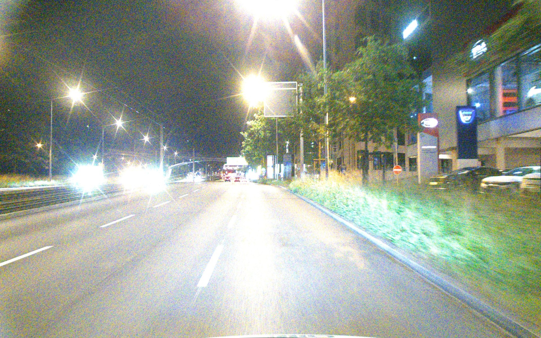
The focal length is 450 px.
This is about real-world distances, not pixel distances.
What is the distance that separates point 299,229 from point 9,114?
68.5 metres

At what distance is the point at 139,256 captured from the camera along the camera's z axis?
7897mm

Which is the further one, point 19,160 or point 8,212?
point 19,160

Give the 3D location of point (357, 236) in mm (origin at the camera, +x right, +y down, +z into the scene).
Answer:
(1917, 1553, 10576)

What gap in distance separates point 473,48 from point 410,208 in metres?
3.71

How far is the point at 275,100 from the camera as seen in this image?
3286cm

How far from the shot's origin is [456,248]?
677 cm

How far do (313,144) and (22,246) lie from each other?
68.7ft

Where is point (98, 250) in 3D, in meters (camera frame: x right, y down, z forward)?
(-3.25, 1.49, 8.38)

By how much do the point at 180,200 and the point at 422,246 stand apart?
51.2 ft

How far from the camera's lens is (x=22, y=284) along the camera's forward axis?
5941 mm

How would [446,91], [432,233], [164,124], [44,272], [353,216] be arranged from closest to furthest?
[44,272], [432,233], [353,216], [446,91], [164,124]

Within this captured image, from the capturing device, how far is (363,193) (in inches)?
534

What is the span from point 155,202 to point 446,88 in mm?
22613

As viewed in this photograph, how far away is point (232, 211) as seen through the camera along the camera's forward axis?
16263 millimetres

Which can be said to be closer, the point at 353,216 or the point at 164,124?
the point at 353,216

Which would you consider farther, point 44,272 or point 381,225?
point 381,225

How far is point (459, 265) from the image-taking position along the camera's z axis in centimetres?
653

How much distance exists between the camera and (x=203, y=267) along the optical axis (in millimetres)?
7086

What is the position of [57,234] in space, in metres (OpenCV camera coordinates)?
(-4.88, 1.46, 10.23)

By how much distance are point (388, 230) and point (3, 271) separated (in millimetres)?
7151

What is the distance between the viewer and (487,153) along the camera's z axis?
3874cm

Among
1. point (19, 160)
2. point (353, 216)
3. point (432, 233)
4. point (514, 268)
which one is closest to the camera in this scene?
point (514, 268)
